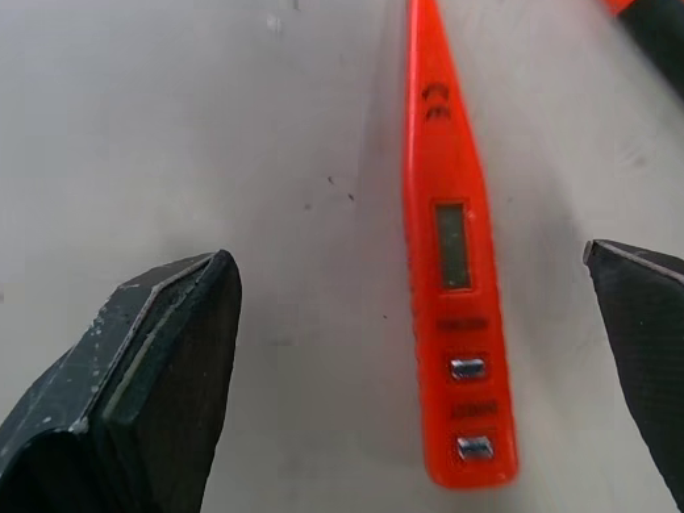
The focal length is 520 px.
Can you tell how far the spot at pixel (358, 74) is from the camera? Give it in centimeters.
Approximately 10.8 centimeters.
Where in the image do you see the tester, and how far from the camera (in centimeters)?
(446, 253), 10.0 centimeters
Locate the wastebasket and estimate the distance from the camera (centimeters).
I don't see any wastebasket in this image.
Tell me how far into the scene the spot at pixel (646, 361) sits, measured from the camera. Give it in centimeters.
Somewhere near 7.9 centimeters.
